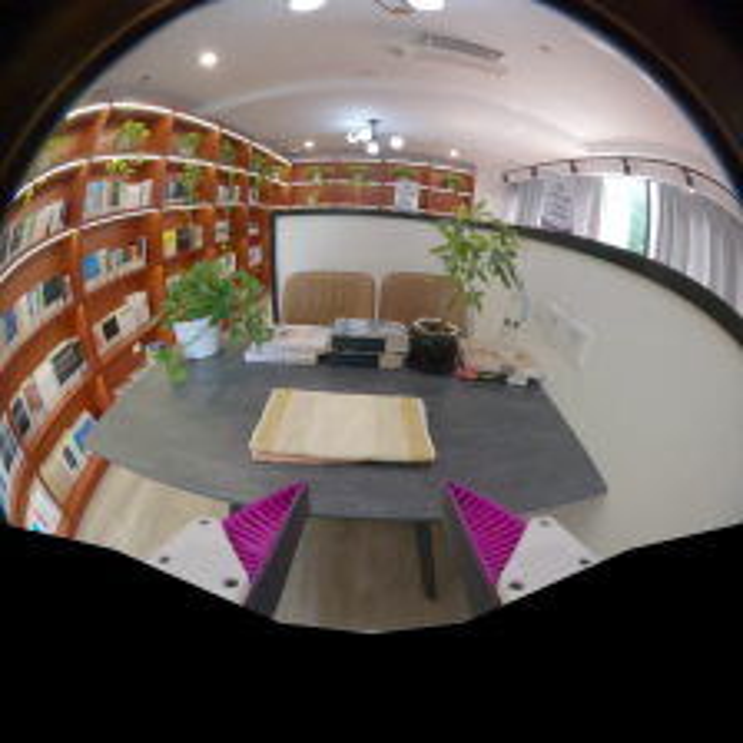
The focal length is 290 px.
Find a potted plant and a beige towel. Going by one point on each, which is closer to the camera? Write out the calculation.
Potted plant: at (207, 310), depth ≈ 71.3 cm
Beige towel: at (343, 426), depth ≈ 54.9 cm
Comparison: 54.9 < 71.3
Answer: beige towel
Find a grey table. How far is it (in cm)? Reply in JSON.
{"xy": [167, 442], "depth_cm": 47.1}
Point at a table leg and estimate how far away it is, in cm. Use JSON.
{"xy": [426, 558], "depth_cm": 75.5}
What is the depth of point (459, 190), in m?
4.123
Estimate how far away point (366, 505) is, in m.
0.413
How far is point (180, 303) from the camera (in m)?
0.668
